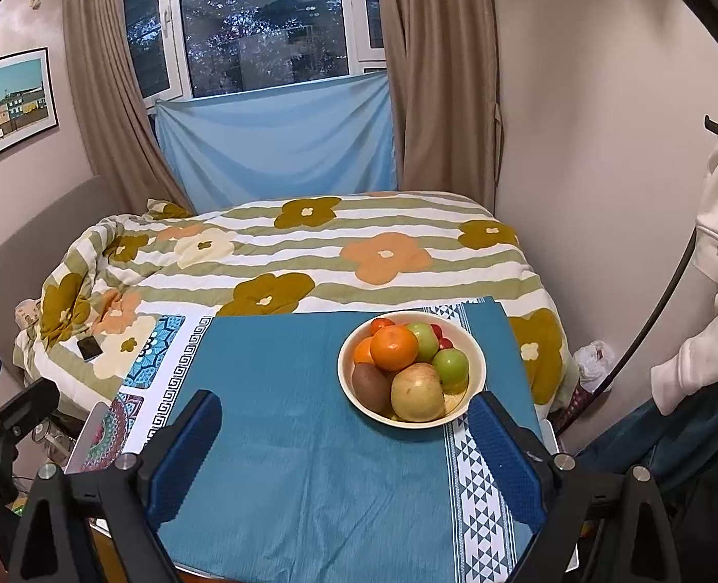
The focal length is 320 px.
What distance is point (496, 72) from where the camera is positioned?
1.105 metres

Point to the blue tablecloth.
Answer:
(290, 419)

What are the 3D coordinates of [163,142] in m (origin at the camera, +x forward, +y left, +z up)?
(1.393, 1.084, 0.862)

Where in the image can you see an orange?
(394, 348)

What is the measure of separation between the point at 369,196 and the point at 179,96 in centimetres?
119.5

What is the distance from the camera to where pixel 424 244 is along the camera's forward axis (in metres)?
1.051

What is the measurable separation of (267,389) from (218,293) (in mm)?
606

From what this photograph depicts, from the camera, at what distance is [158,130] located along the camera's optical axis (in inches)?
52.91

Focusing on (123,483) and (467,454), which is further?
(467,454)

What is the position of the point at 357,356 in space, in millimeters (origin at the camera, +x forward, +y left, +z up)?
(412, 2, -86)

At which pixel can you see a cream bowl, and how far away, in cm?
(477, 374), 39.3 cm

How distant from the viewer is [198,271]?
3.366 ft

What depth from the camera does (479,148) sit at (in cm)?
137.0

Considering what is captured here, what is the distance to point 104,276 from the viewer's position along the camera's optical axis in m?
0.929

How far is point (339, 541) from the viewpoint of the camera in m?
0.255

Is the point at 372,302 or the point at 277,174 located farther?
the point at 277,174

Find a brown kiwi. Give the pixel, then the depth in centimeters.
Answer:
[370,384], 35.7 centimeters

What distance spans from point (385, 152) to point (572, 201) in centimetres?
100.9

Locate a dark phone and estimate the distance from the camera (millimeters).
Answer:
(90, 349), 731 millimeters

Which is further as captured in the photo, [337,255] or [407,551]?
[337,255]

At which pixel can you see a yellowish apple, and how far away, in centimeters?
(417,392), 32.7 centimeters

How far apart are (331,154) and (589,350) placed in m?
1.453

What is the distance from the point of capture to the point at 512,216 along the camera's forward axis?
1295 millimetres
